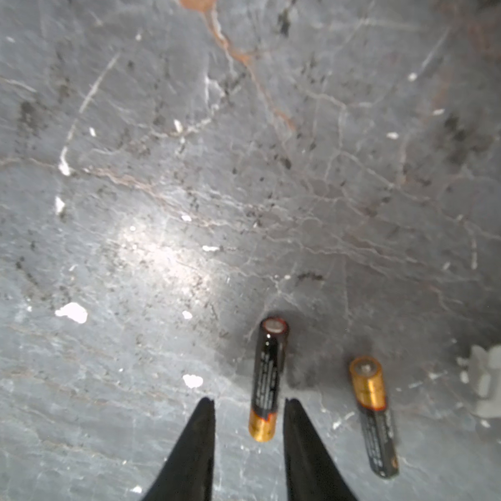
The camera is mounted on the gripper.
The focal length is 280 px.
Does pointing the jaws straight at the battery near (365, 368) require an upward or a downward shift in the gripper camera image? up
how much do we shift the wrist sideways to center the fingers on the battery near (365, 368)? right: 40 mm
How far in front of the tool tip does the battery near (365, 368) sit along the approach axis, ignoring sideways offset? 5 mm
